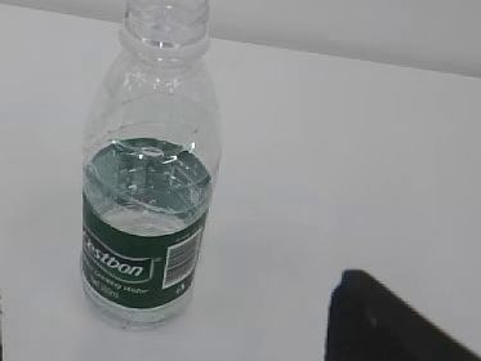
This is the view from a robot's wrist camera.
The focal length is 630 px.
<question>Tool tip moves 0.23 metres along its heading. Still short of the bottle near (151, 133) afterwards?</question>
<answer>no</answer>
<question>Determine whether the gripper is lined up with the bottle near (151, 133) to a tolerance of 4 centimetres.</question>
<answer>yes</answer>
